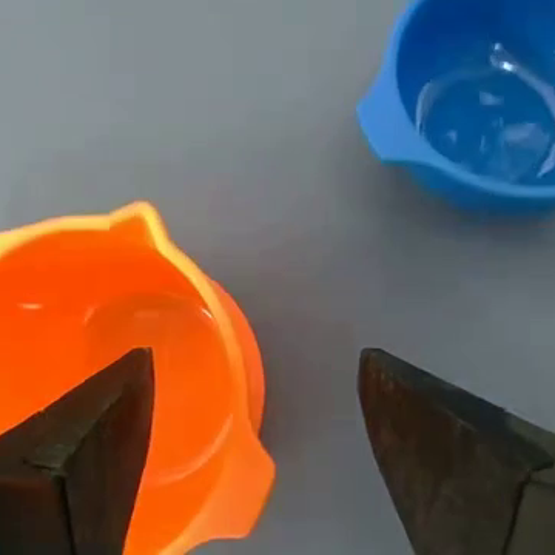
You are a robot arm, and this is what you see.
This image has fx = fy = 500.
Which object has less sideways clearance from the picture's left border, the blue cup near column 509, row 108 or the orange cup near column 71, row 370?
the orange cup

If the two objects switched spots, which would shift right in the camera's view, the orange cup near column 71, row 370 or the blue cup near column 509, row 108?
the orange cup

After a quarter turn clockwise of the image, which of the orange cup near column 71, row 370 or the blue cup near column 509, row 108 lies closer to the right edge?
the blue cup

